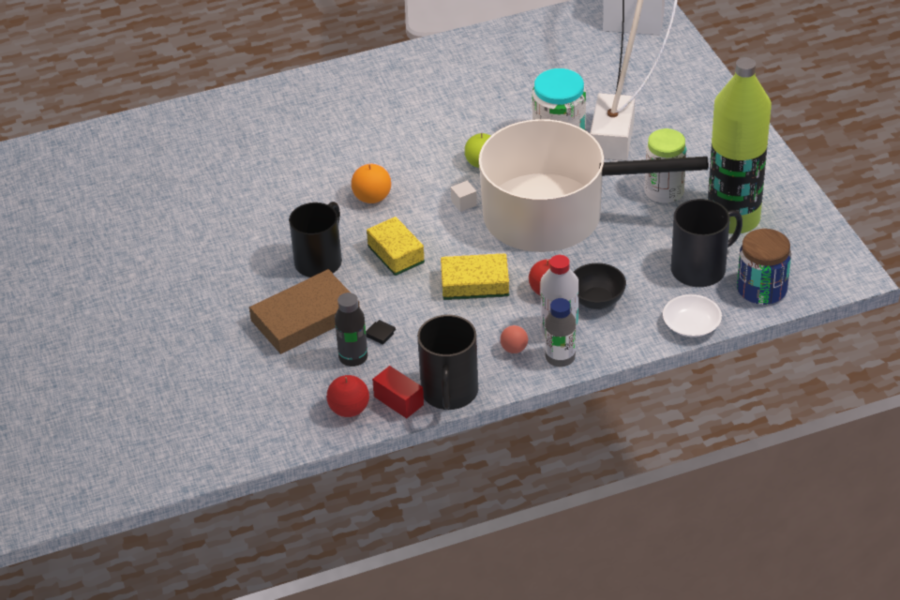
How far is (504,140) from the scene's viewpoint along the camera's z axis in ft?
10.890

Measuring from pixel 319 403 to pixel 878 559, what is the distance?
2.844 ft

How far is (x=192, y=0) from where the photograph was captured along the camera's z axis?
5.389 meters

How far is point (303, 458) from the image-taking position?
2952mm

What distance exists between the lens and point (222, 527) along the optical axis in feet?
13.340

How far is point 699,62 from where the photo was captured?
3.602 meters

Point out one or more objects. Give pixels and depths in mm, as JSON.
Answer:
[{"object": "jar", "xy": [665, 182], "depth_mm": 3292}, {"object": "plug", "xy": [380, 332], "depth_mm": 3123}]

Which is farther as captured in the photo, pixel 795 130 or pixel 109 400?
pixel 795 130

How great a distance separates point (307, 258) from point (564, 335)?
0.454 m

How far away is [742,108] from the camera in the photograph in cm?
310.5

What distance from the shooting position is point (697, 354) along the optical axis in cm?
309.4

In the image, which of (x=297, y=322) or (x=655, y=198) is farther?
(x=655, y=198)

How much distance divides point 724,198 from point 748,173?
0.064 meters

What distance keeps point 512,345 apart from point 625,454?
3.816 ft

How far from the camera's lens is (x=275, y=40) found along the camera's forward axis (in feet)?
17.209

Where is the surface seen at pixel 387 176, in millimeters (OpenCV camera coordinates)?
(-103, -203, 3331)

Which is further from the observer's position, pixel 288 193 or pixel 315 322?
pixel 288 193

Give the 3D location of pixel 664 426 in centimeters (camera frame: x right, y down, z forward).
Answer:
(44.7, 26.3, 422.2)
